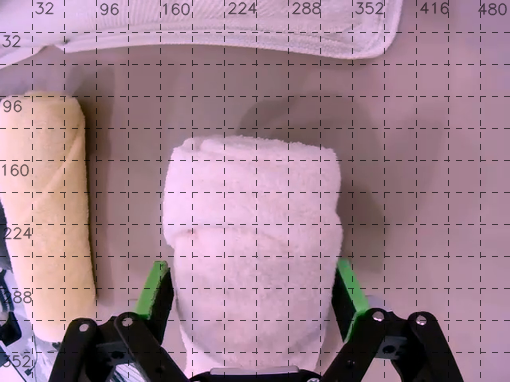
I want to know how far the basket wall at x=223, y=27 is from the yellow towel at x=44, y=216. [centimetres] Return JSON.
{"estimate_cm": 17.7}
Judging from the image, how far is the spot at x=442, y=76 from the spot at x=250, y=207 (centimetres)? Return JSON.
{"estimate_cm": 11.3}
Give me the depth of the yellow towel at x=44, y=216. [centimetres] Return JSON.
{"estimate_cm": 17.1}
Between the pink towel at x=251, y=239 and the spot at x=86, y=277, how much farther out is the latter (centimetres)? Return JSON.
{"estimate_cm": 12.5}
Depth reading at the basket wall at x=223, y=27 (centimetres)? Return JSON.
{"estimate_cm": 13.1}
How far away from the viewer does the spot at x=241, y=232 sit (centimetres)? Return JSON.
{"estimate_cm": 9.9}
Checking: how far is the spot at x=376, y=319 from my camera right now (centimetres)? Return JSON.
{"estimate_cm": 9.3}
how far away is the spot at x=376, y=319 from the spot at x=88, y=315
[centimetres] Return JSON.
{"estimate_cm": 25.7}
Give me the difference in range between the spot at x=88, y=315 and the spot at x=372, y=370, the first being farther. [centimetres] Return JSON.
{"estimate_cm": 7.0}
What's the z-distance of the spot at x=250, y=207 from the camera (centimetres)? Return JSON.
{"estimate_cm": 10.0}
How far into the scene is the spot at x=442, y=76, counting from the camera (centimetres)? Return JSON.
{"estimate_cm": 11.2}
